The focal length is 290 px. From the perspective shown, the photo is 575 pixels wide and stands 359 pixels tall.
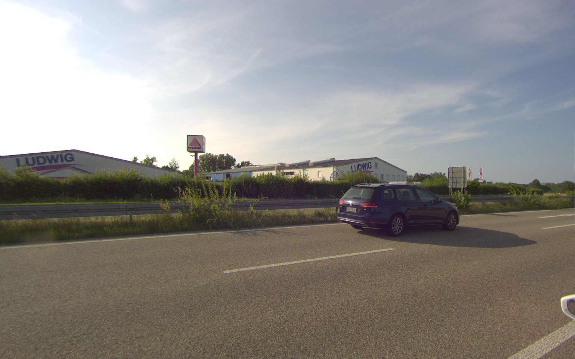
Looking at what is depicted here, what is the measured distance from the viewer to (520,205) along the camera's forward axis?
1933 cm

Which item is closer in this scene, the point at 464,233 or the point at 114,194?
the point at 464,233

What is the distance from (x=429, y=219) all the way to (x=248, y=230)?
5.62m

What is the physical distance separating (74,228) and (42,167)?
143 ft

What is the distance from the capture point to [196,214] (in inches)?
364

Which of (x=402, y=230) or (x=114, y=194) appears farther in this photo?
(x=114, y=194)

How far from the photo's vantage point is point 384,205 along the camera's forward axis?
8.12 metres

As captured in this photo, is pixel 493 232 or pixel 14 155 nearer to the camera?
pixel 493 232

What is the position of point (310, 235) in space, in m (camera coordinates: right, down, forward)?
(0.55, 1.38, 7.87)

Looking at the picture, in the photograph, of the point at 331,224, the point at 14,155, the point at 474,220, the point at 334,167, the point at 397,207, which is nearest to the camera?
the point at 331,224

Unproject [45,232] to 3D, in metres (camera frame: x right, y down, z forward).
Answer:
(-6.00, 1.19, 7.25)

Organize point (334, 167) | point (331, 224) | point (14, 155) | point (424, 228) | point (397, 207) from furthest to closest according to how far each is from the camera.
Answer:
point (334, 167) > point (14, 155) > point (424, 228) > point (397, 207) > point (331, 224)

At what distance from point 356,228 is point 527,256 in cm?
359

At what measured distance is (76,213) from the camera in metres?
7.97

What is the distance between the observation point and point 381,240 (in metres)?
7.64

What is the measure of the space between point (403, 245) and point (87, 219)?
8.75 metres

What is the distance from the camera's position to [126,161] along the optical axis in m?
45.8

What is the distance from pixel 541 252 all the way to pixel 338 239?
4.47 meters

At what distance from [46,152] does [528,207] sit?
53.9 m

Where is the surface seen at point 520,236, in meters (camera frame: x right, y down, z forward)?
(6.59, 1.51, 8.44)

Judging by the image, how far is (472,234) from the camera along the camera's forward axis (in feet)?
28.0

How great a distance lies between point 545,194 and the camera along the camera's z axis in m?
23.1

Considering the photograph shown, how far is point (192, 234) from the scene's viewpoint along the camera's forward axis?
7.75 metres
